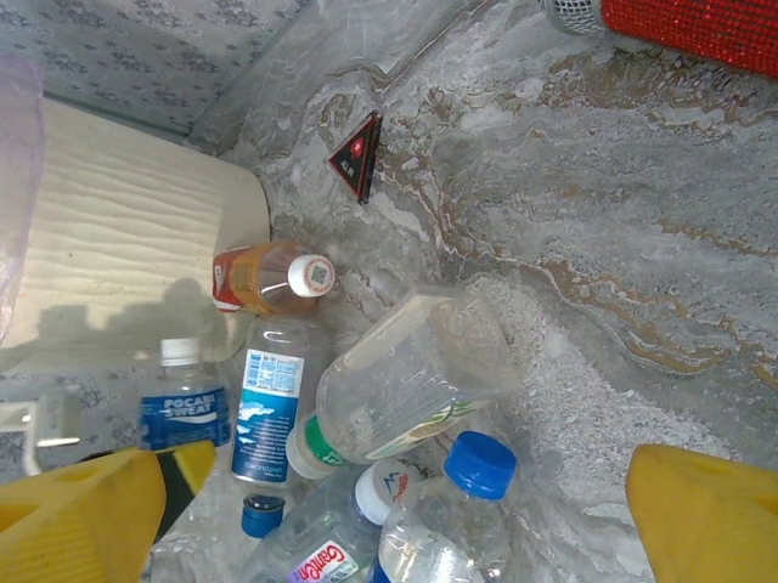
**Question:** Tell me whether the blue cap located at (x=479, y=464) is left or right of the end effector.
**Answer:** Right

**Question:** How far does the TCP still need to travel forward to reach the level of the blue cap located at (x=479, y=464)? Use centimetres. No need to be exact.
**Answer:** 9 centimetres

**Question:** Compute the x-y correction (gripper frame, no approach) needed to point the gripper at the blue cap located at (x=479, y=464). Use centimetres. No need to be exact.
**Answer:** 4 centimetres to the right and 9 centimetres down

